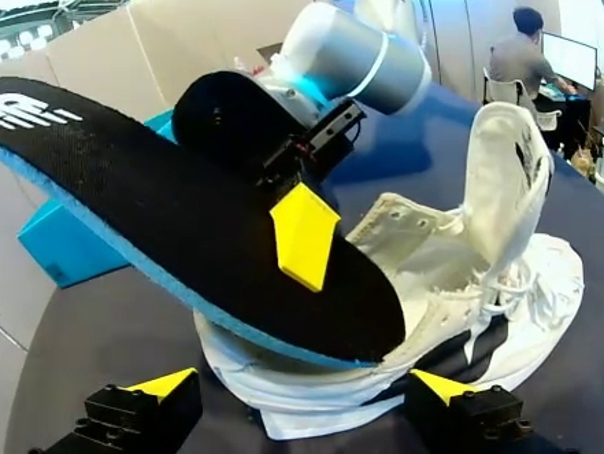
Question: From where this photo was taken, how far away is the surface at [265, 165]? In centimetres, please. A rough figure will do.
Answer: 18 cm

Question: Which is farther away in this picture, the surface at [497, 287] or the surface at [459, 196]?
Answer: the surface at [459, 196]

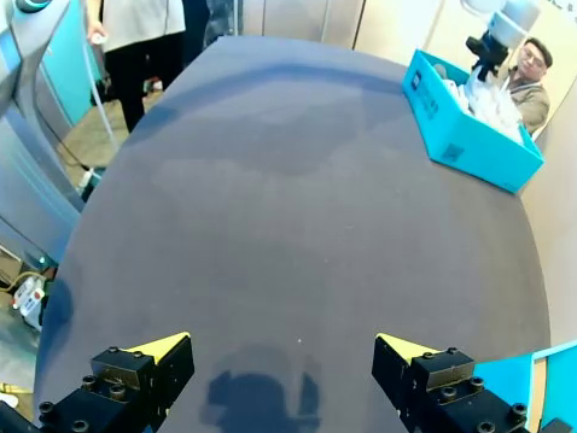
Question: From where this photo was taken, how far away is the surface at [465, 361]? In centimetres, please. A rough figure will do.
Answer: 6 cm

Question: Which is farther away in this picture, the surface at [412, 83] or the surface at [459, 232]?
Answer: the surface at [412, 83]

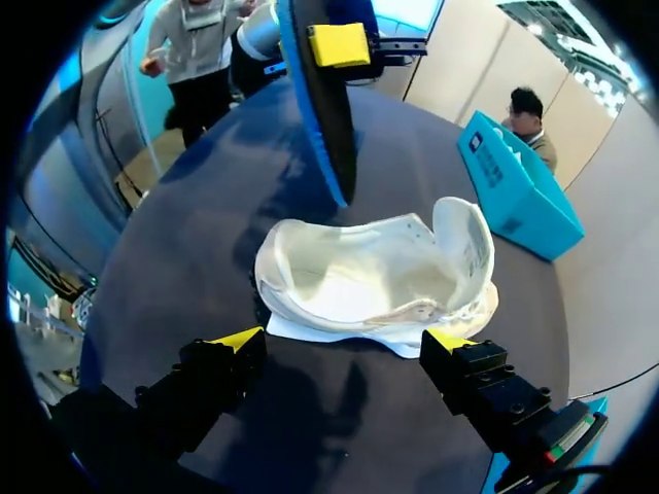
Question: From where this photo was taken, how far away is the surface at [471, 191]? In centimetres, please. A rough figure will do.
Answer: 43 cm

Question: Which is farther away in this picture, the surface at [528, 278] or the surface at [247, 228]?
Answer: the surface at [528, 278]

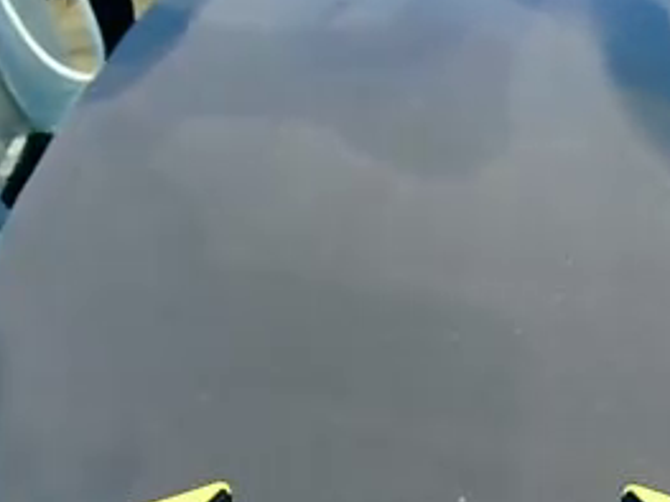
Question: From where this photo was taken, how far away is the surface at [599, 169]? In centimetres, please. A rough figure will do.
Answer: 38 cm

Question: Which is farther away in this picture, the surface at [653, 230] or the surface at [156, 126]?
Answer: the surface at [156, 126]

